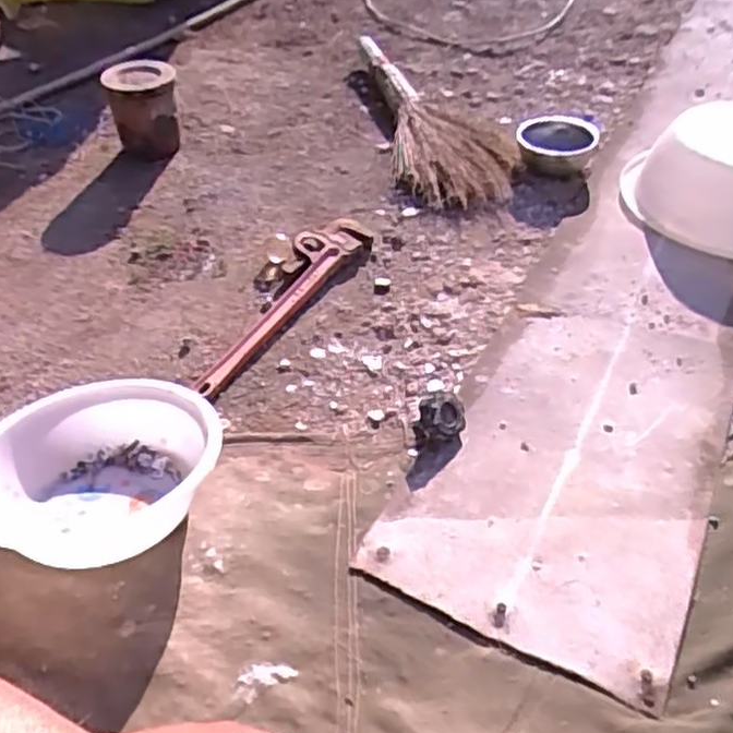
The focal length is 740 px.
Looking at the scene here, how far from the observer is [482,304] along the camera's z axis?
0.992m

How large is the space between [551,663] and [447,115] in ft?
2.997

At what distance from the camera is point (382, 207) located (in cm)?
115.9

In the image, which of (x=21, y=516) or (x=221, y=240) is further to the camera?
(x=221, y=240)

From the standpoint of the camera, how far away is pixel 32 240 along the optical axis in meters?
1.226

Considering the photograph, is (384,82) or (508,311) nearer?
(508,311)

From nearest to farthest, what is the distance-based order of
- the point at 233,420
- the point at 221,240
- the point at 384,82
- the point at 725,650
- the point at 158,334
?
the point at 725,650 < the point at 233,420 < the point at 158,334 < the point at 221,240 < the point at 384,82

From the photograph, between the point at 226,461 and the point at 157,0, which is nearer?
the point at 226,461

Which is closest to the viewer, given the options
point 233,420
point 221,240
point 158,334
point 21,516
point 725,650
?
point 725,650

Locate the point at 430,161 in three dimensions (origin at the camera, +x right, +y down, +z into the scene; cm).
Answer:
(10.0, -32.0, 117.0)

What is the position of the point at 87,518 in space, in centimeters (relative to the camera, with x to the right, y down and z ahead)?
(-29.6, 16.2, 78.6)

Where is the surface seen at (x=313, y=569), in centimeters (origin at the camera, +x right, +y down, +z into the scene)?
(-5.2, 20.0, 72.7)

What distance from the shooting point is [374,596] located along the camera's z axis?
2.309 feet

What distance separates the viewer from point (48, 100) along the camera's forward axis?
152.2 cm

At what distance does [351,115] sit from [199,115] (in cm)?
31.5

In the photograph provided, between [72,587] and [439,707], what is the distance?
36.7 centimetres

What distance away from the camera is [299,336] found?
0.992 meters

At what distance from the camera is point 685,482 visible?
76.9 cm

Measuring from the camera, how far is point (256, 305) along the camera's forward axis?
1040 mm

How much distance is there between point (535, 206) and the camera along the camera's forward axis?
112.4cm

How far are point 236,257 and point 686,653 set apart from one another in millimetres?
791

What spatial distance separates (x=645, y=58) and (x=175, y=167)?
87.9 cm

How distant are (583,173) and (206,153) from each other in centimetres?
66.8
